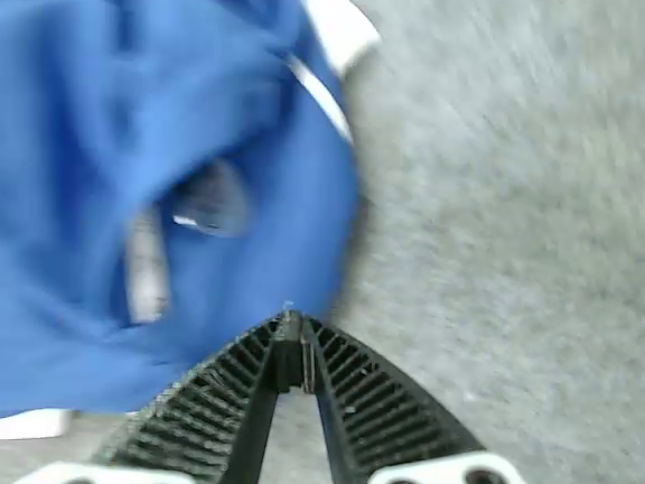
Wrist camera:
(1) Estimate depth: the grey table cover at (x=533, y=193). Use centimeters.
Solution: It's roughly 20.6 cm from the lens.
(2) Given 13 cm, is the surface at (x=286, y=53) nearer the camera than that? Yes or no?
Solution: no
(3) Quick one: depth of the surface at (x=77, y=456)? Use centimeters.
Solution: 22.7 cm from the camera.
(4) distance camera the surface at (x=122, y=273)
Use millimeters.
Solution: Close to 193 mm.
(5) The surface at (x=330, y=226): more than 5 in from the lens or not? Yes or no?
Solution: yes
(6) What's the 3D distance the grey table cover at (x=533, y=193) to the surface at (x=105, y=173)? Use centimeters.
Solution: ~16.6 cm
